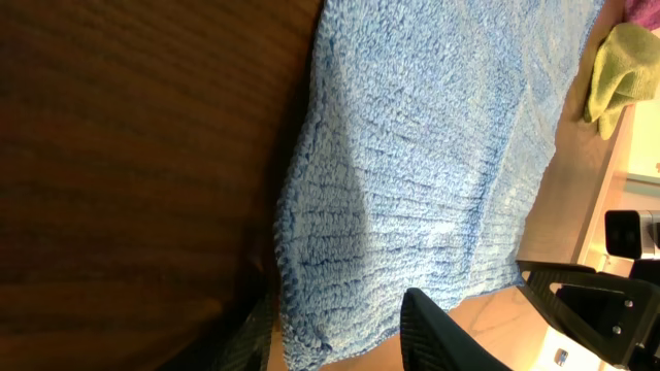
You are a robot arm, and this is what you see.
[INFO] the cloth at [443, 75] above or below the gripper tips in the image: above
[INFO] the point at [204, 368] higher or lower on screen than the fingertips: lower
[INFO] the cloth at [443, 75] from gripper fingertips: 103 millimetres
